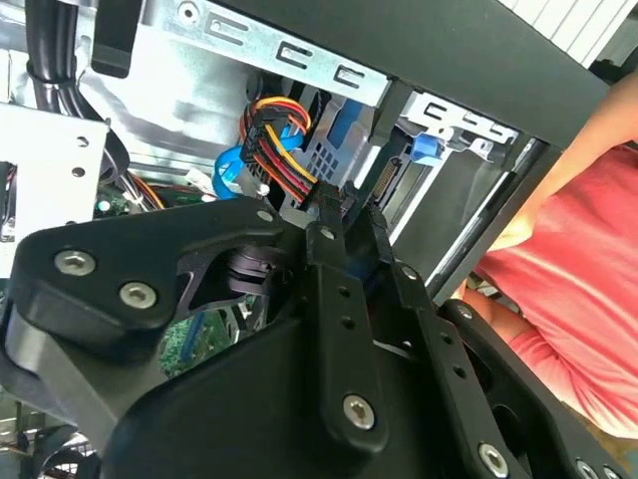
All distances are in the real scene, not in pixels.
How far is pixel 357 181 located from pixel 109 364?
0.15 metres

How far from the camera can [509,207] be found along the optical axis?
230 millimetres

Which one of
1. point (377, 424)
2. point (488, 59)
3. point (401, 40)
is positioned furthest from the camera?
point (488, 59)

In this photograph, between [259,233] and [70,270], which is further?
[259,233]

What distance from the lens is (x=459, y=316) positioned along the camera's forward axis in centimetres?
11.5

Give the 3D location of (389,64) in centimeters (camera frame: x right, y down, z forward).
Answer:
(2.4, -6.0, 13.6)

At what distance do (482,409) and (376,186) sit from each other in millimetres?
142

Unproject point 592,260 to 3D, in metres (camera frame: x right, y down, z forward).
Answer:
(0.432, 0.033, 0.625)

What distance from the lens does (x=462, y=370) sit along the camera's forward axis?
0.281 ft

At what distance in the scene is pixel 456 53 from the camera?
145 mm

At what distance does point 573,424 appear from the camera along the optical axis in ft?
0.29

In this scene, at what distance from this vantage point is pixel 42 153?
112 mm

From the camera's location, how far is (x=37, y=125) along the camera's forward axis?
0.351 ft

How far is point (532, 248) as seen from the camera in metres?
0.69

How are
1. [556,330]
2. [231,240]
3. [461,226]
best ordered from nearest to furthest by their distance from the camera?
[231,240] < [461,226] < [556,330]

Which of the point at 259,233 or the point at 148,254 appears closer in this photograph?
the point at 148,254

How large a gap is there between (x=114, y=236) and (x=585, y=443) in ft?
0.35

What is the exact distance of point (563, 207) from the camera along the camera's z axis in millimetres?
656

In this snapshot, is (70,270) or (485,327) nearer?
(70,270)

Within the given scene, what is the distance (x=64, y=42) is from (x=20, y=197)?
0.05 m

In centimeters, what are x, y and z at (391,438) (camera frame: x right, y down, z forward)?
(1.3, 3.5, 7.1)

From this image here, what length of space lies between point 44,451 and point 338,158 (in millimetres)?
339

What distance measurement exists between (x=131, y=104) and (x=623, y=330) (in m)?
0.72
